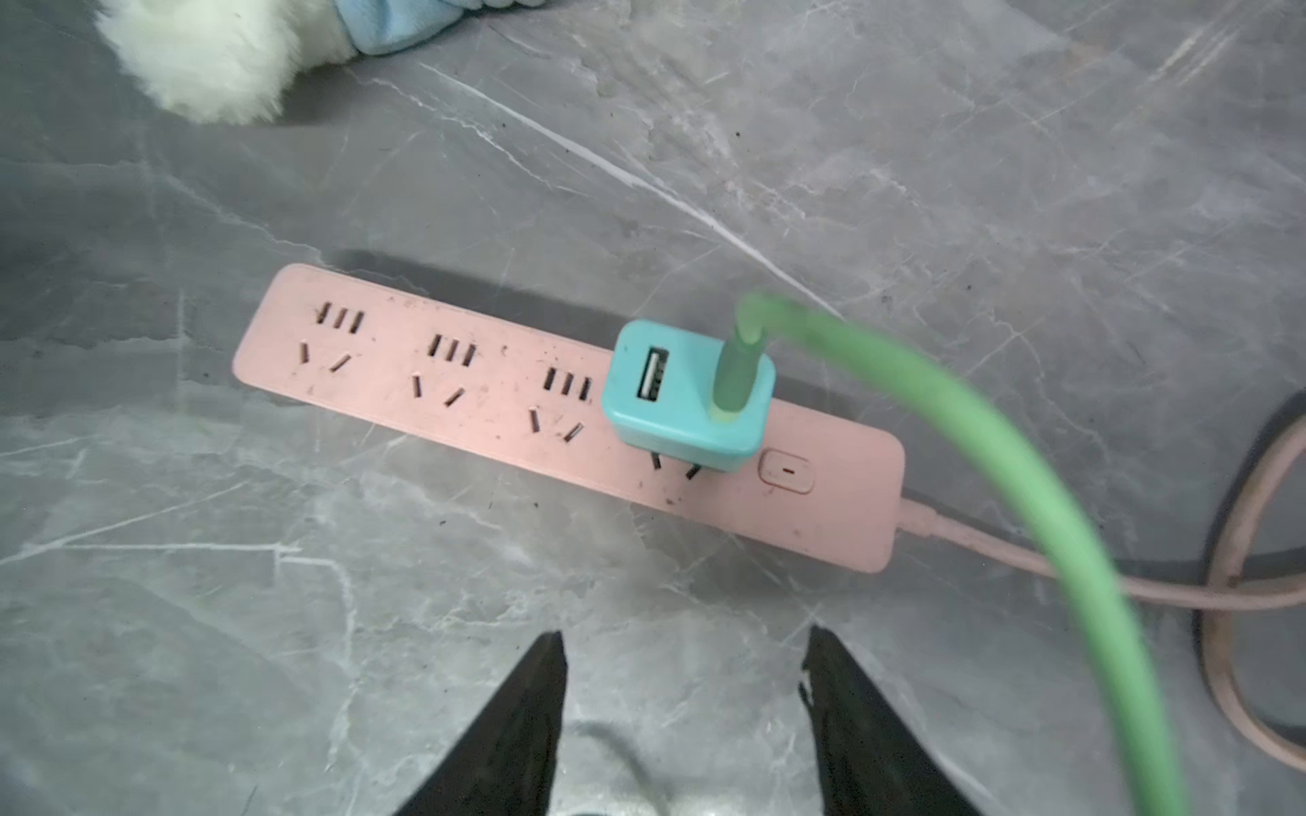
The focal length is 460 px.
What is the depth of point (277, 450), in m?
0.177
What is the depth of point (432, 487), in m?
0.174
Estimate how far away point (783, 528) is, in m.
0.144
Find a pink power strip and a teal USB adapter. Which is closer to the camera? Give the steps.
Pink power strip: pixel (566, 417), depth ≈ 15.1 cm
Teal USB adapter: pixel (689, 395), depth ≈ 10.7 cm
Depths: 10.7 < 15.1
Answer: teal USB adapter
